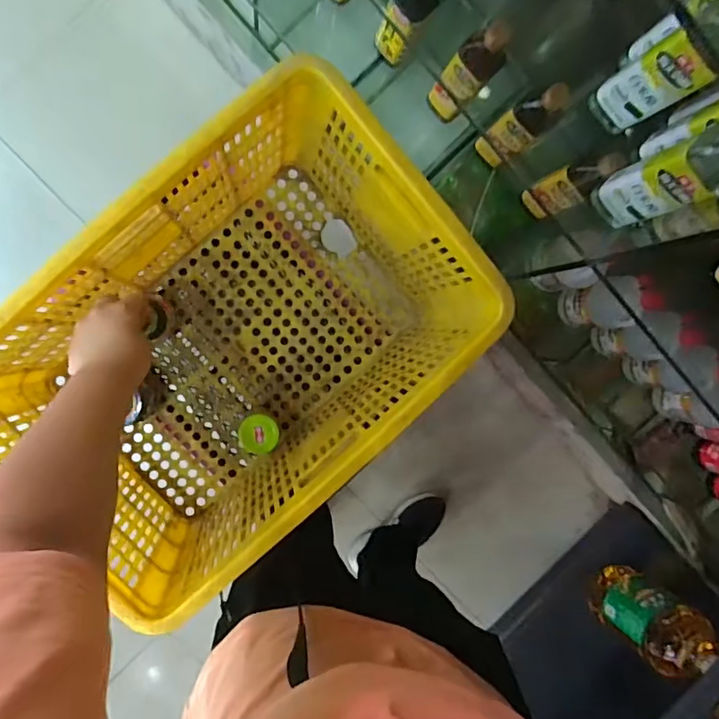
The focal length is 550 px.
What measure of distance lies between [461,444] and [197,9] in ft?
3.96

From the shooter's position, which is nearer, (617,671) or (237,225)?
(237,225)

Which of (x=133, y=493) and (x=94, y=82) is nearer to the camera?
(x=133, y=493)

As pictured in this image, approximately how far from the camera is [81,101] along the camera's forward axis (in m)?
1.40

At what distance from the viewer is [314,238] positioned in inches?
34.94

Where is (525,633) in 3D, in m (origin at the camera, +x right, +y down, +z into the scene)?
(0.424, 0.705, 1.406)

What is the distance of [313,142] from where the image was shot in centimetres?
74.9

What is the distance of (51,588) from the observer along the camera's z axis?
0.29 m

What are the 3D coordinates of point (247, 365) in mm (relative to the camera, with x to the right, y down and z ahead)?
(-182, 12, 882)

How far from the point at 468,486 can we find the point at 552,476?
0.734 ft

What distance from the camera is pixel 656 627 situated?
1.20 meters

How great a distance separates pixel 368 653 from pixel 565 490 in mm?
1095

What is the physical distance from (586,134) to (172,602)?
93.4 centimetres

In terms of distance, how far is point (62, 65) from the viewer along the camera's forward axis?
4.469 ft

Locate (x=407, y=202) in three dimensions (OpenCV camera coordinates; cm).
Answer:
(5.5, -18.1, 65.5)

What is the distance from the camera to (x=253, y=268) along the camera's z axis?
88.0cm

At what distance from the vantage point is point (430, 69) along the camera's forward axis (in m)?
1.09

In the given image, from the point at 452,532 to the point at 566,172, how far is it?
0.97 meters

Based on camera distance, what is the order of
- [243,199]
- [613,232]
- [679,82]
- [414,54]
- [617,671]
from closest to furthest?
[679,82]
[613,232]
[243,199]
[414,54]
[617,671]

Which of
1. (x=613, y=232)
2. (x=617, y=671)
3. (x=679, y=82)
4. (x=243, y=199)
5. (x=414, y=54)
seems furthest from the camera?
(x=617, y=671)

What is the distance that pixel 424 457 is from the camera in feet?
4.91

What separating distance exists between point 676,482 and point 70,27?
1.76 m

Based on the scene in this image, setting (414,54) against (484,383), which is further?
(484,383)
